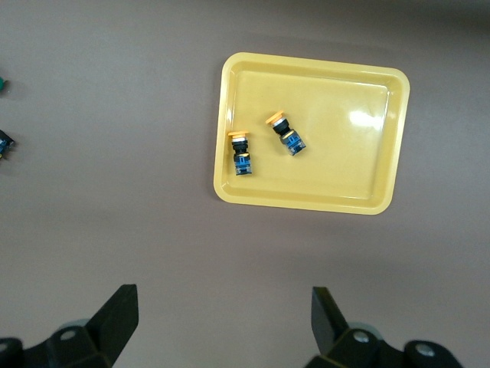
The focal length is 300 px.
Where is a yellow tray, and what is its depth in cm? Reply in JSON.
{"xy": [346, 109], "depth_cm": 55.3}
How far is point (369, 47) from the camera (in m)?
0.536
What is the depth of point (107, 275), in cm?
59.0
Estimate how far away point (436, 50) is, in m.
0.537
